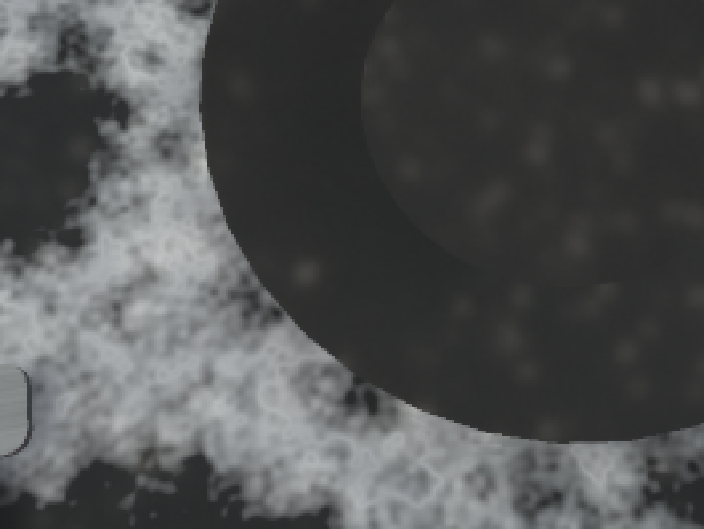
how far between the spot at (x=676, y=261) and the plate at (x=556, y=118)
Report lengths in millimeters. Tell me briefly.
Roughly 59 millimetres in a straight line.

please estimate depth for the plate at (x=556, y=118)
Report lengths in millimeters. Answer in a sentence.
The plate at (x=556, y=118) sits about 285 millimetres away.

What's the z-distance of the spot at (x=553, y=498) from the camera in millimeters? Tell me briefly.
Looks like 256 millimetres.

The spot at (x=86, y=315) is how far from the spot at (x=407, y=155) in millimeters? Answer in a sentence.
That's roughly 106 millimetres.

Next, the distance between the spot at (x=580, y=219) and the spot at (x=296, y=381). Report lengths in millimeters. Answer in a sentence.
That's roughly 98 millimetres.

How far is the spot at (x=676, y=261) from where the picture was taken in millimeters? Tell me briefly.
Close to 269 millimetres.

